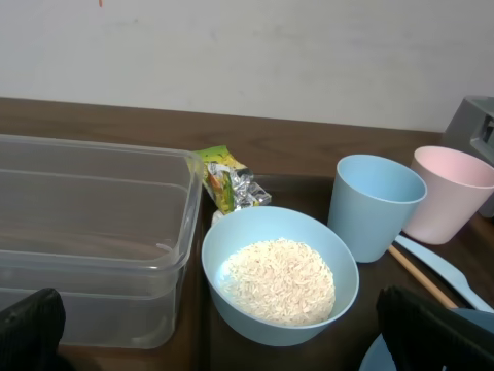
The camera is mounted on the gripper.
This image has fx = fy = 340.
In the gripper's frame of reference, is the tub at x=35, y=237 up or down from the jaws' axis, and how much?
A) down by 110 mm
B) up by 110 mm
A

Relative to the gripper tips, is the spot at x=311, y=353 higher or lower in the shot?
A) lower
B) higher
A

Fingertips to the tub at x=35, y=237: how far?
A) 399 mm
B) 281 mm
B

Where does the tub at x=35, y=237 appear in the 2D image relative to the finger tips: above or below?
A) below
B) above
B

